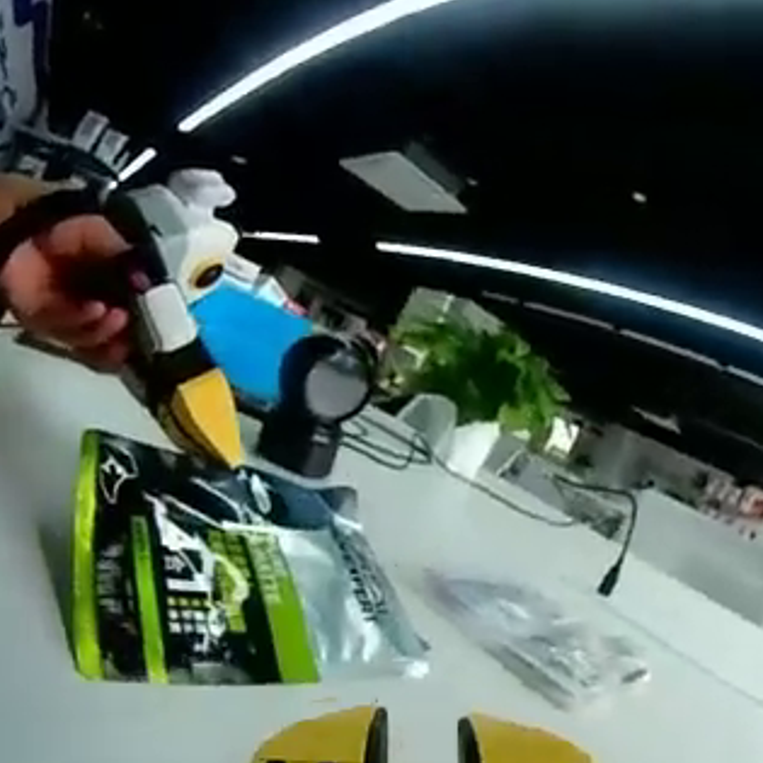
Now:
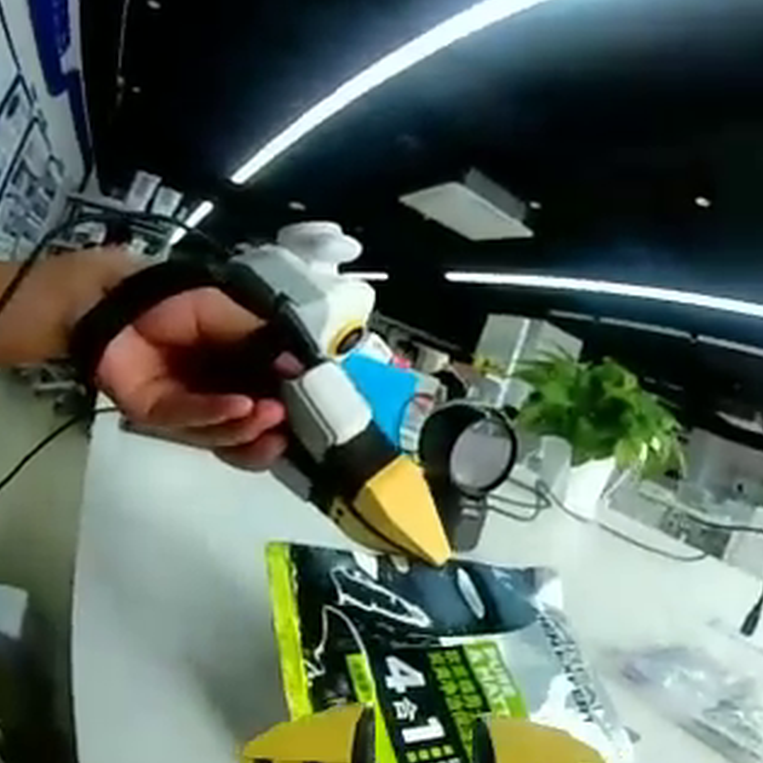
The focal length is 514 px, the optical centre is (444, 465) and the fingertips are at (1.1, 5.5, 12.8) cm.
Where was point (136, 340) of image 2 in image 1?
[33, 252]
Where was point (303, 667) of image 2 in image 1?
[92, 520]
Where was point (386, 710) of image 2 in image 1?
[156, 561]
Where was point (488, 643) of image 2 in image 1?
[269, 533]
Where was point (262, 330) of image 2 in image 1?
[128, 253]
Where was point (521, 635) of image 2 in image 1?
[307, 535]
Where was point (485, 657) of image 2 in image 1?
[264, 543]
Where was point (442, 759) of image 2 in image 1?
[200, 609]
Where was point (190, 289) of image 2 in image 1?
[81, 214]
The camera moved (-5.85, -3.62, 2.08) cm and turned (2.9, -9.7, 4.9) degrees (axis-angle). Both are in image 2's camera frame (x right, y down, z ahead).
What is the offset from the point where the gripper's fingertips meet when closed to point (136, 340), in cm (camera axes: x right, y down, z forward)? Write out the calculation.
In image 1: (33, 252)
Lens distortion: too large to triangulate
Depth by eye ≈ 20.7 cm
Right of the camera ≈ -14.6 cm
Down from the camera ≈ -6.0 cm
Offset = (right, down, depth) − fingertips = (-14.6, -6.0, 20.7) − (1.1, 5.5, 12.8) = (-15.7, -11.5, 7.9) cm
Between the fingers? no
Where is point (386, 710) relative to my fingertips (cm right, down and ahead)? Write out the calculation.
In image 1: (156, 561)
Lens distortion: too large to triangulate
Depth by eye ≈ 15.8 cm
Right of the camera ≈ -2.0 cm
Down from the camera ≈ 8.2 cm
Offset = (right, down, depth) − fingertips = (-2.0, 8.2, 15.8) − (1.1, 5.5, 12.8) = (-3.1, 2.7, 3.0) cm
Between the fingers? no
